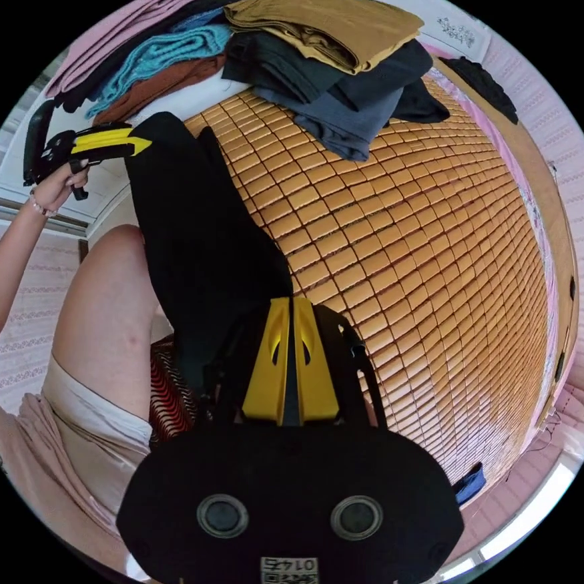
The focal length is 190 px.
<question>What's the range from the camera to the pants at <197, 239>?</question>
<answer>Roughly 26.8 centimeters from the viewpoint.</answer>
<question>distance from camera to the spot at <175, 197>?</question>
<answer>Depth: 26.6 centimeters.</answer>
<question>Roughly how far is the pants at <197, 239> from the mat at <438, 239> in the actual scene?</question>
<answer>approx 40.9 centimeters</answer>
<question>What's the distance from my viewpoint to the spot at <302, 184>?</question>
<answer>Roughly 27.1 centimeters from the viewpoint.</answer>
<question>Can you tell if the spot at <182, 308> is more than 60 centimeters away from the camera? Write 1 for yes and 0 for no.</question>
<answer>0</answer>
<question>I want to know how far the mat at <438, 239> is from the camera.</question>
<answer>26.8 centimeters from the camera.</answer>
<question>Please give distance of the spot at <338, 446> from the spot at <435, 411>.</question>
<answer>Roughly 42.0 centimeters.</answer>
